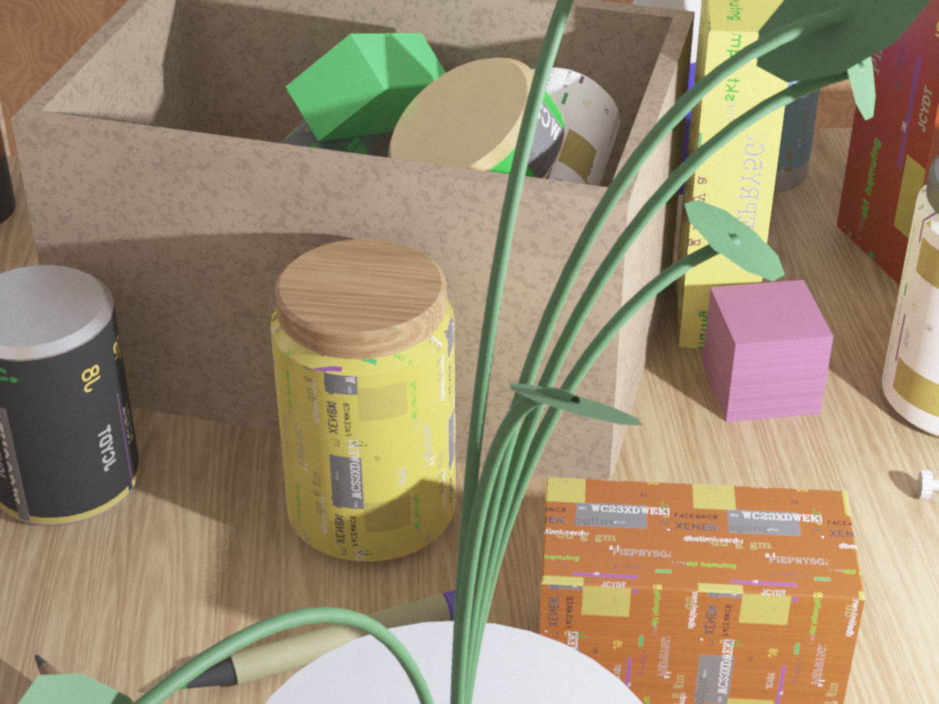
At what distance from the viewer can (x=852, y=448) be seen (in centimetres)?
85.0

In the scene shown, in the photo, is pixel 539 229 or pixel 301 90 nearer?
pixel 539 229

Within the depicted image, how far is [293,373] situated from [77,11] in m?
0.694

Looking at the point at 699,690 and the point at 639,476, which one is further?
the point at 639,476

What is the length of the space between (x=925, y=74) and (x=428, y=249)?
317mm

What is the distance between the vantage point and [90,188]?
2.613 feet

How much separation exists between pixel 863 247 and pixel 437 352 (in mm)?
378

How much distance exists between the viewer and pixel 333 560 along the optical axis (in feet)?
2.574

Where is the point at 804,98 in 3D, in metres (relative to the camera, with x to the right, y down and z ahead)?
(0.209, -0.157, 1.016)

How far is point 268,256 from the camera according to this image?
0.793 meters

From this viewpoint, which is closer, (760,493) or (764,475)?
(760,493)

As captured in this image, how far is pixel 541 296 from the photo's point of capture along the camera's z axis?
76.5 cm

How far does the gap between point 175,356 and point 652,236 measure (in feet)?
0.834

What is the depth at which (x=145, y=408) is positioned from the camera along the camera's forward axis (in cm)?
87.6

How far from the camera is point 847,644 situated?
2.199 feet

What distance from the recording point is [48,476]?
2.558 ft

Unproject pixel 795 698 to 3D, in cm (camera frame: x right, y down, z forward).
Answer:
(13.8, 14.7, 69.2)
